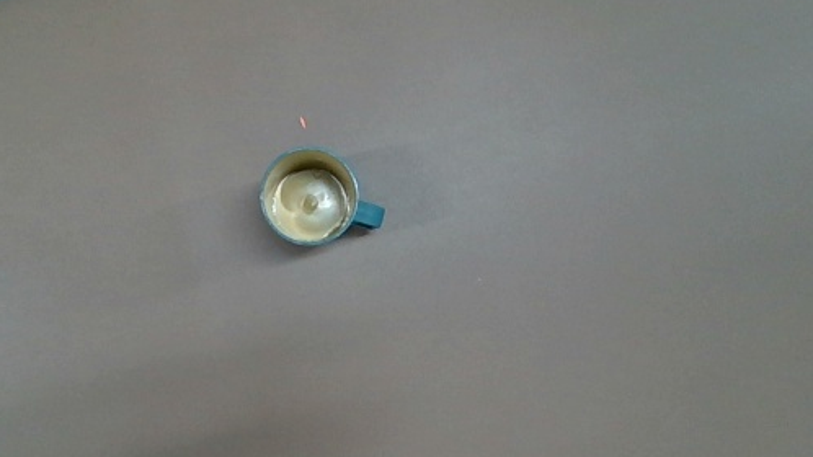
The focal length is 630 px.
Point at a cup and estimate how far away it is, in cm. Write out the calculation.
Position in the image: (310, 188)
Endpoints: (278, 233), (351, 173)
Span in pixels = √((351 − 278)² + (233 − 173)²) = 94 px
Physical span ≈ 8.7 cm
Distance from the camera = focal length × physical span ÷ span in pixels = 630 × 8.7 ÷ 94 = 58.3 cm
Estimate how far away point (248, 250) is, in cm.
62.4
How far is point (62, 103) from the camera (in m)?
0.62
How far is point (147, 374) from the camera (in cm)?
62.6
